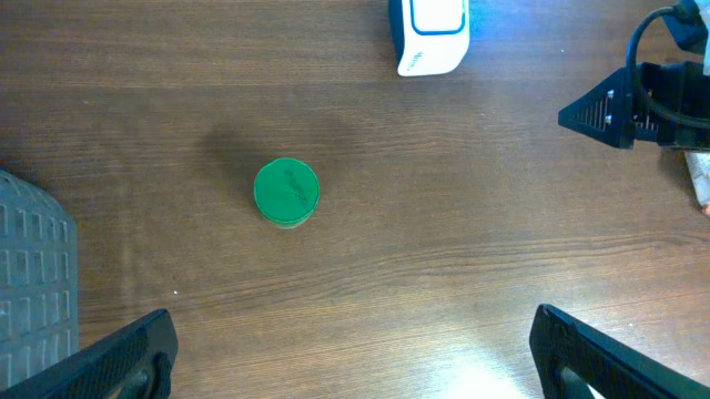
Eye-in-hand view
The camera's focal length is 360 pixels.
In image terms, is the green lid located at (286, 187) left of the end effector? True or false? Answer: True
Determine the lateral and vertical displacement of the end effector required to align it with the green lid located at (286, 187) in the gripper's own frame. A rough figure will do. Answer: 7 cm left; 8 cm down.
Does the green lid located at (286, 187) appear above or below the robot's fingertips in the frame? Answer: Above.
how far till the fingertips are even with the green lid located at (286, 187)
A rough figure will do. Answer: 26 cm forward.
